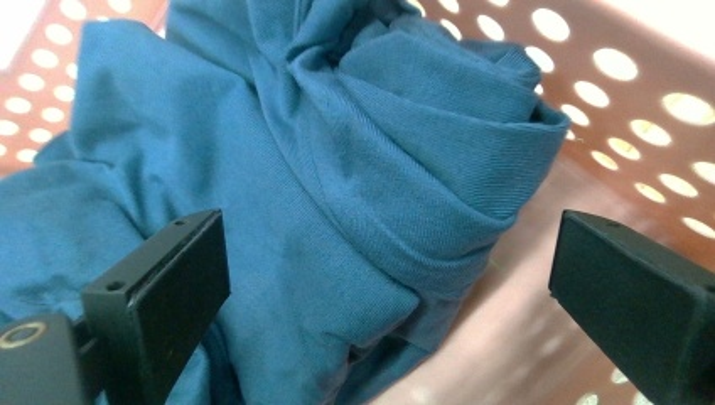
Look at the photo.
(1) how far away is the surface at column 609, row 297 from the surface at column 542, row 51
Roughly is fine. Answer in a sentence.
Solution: The actual distance between the surface at column 542, row 51 and the surface at column 609, row 297 is close to 0.06 m.
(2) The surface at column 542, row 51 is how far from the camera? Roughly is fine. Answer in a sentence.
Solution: The surface at column 542, row 51 lies at roughly 0.09 m from the camera.
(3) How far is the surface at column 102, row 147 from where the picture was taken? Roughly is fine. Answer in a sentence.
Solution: From the viewpoint of this photo, the surface at column 102, row 147 is 0.17 m away.
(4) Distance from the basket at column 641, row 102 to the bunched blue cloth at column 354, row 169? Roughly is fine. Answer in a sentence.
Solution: The actual distance between the bunched blue cloth at column 354, row 169 and the basket at column 641, row 102 is close to 0.07 m.
